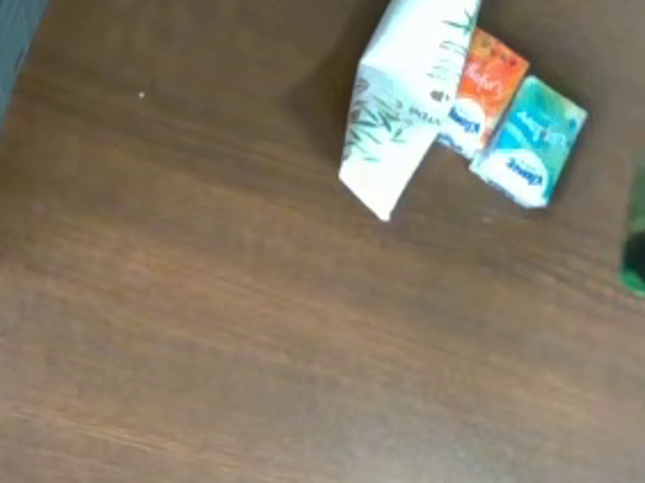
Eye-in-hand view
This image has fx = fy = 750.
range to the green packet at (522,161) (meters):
0.489
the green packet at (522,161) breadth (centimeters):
5.0
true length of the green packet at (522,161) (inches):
3.0
